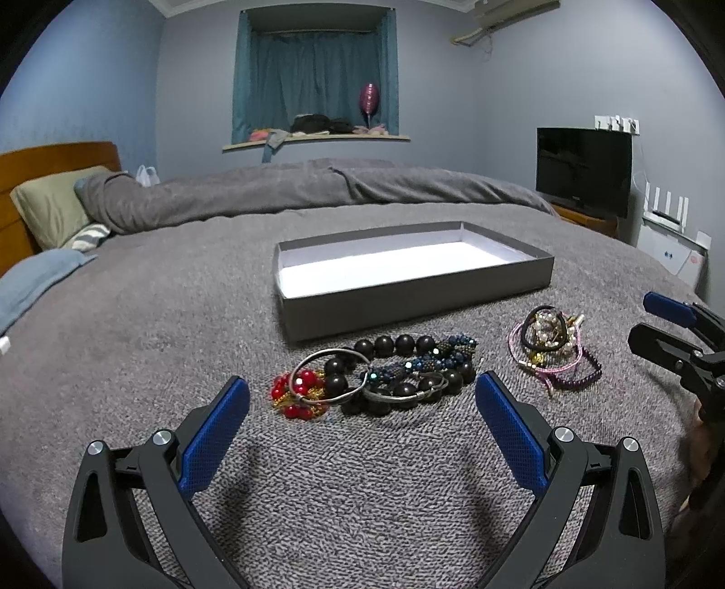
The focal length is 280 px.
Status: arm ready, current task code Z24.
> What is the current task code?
The task code is Z24.
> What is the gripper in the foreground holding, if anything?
The gripper in the foreground is open and isn't holding anything.
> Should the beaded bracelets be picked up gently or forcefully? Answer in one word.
Gently
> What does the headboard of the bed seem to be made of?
The headboard seems to be made of wood.
> What's the range from the camera to the TV near x=585, y=170, in metres? Round it. Reply in plain English.
Maybe 1.03 m.
